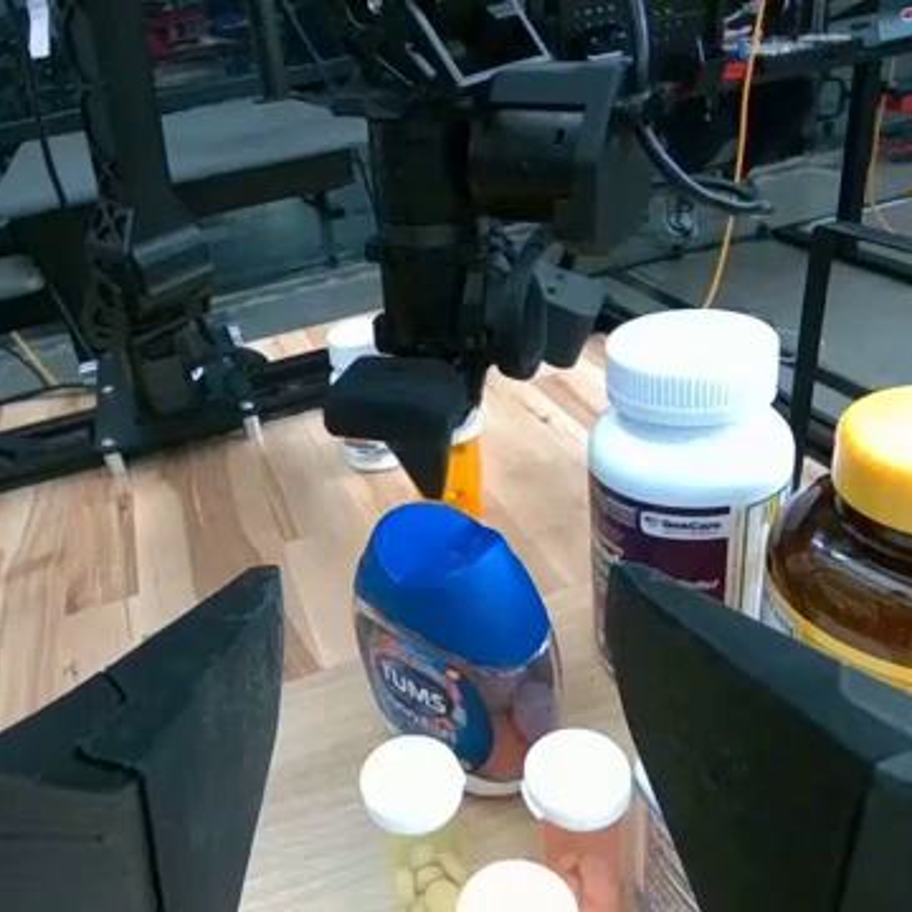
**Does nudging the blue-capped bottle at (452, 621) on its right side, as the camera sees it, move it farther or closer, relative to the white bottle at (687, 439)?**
farther

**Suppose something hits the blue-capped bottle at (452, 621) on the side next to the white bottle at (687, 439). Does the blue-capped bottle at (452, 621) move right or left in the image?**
left

